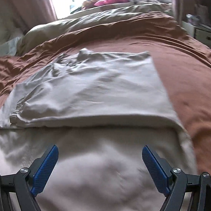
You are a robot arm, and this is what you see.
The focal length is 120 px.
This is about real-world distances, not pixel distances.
distance from the point at (174, 172) to the point at (183, 35) is roughly 717 mm
Of the point at (153, 194) and the point at (180, 28), the one nearer the lens is the point at (153, 194).
The point at (170, 200) and the point at (180, 28) sit about 794 mm from each other.
The real-world distance between the point at (193, 159) and the point at (17, 157) is approximately 412 mm.
Of the point at (183, 35) and the point at (193, 159), the more remote from the camera is the point at (183, 35).
